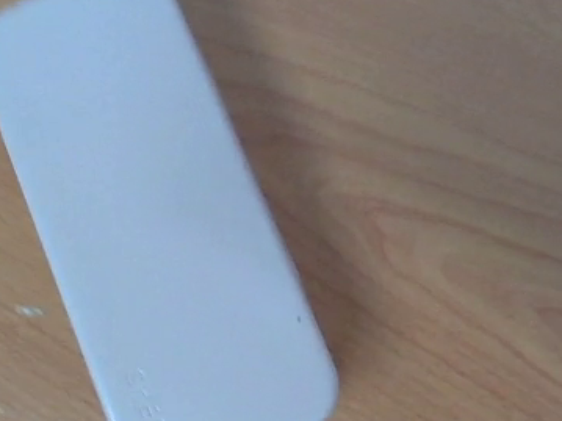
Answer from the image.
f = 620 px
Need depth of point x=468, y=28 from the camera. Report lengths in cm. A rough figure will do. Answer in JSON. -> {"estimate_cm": 23}
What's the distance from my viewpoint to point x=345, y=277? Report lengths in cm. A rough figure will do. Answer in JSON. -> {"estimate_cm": 21}
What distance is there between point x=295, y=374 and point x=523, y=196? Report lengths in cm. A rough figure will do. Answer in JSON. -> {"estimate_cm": 10}
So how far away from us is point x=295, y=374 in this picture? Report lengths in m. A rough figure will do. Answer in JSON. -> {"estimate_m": 0.17}
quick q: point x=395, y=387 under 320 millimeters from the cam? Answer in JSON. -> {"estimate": true}
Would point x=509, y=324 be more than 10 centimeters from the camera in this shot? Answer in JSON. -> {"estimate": true}
